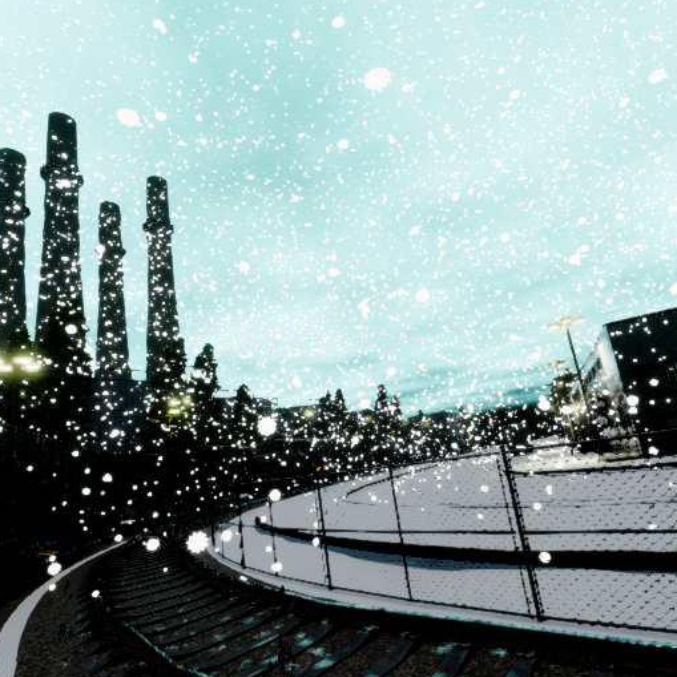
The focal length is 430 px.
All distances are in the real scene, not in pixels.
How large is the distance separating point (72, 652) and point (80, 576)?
7.58 m

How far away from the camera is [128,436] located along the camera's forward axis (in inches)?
1636

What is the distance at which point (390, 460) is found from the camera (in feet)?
208

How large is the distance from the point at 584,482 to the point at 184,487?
25.8 m

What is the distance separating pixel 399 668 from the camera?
4.18 m

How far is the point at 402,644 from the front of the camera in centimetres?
454

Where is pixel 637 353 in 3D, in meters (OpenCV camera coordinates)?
(17.30, 1.03, 24.21)

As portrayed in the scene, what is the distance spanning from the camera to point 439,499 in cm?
2023

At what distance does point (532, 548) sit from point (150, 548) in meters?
6.82

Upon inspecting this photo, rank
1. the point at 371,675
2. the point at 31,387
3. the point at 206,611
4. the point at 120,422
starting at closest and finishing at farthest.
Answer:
the point at 371,675
the point at 206,611
the point at 31,387
the point at 120,422

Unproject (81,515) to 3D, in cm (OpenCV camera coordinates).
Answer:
(-1082, 761, 1770)

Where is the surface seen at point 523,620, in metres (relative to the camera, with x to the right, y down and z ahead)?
(2.35, 3.62, 5.11)

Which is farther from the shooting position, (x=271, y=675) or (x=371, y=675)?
(x=271, y=675)

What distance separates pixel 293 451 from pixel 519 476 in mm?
20705

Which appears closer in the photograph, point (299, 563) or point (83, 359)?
point (299, 563)

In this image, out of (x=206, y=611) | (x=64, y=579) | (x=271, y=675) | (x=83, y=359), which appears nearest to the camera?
(x=271, y=675)

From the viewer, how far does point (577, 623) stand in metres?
4.74

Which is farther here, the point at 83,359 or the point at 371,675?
the point at 83,359

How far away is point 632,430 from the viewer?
2529 centimetres

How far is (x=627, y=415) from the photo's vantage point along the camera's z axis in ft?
83.9

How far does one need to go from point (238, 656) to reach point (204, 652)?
67 centimetres

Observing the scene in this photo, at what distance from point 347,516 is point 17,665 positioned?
11894mm

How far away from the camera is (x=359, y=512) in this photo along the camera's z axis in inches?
683
